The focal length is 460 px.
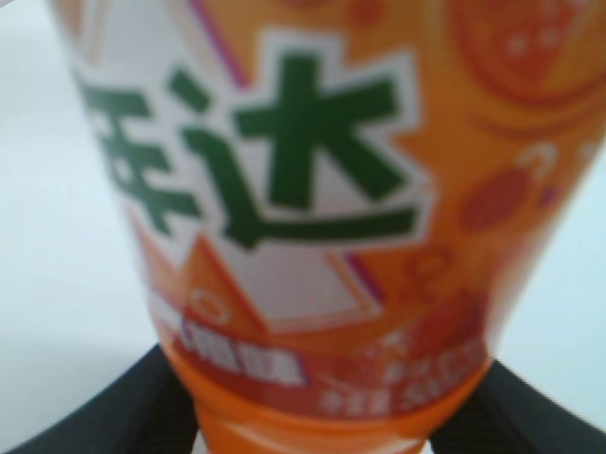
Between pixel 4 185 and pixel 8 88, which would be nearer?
pixel 4 185

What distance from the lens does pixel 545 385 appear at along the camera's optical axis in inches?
6.74

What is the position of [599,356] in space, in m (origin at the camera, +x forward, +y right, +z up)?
(0.180, 0.114, -0.055)

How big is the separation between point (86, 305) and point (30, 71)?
0.696 ft

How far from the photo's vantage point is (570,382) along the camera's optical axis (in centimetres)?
17.2

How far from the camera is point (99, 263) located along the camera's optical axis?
20.5cm

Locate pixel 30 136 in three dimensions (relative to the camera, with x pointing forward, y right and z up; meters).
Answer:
(0.269, -0.156, 0.043)

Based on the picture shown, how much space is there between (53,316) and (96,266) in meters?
0.027

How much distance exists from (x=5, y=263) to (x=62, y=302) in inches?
1.42

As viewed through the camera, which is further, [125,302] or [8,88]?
[8,88]

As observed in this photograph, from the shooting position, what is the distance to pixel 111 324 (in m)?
0.183

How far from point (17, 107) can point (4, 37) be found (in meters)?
0.106

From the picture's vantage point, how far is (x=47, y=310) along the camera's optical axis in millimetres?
187

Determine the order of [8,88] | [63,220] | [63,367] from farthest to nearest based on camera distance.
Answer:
1. [8,88]
2. [63,220]
3. [63,367]

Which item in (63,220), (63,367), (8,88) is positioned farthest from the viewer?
(8,88)

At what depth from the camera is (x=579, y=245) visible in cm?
22.0

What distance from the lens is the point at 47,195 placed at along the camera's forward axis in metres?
0.235

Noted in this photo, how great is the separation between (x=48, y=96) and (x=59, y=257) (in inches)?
5.69

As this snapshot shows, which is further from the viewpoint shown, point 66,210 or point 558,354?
point 66,210

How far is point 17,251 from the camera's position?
0.207 m

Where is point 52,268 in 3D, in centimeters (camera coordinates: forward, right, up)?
(20.2, -10.8, -2.4)

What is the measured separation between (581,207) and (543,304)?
0.071 metres

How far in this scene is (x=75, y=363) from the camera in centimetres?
17.1
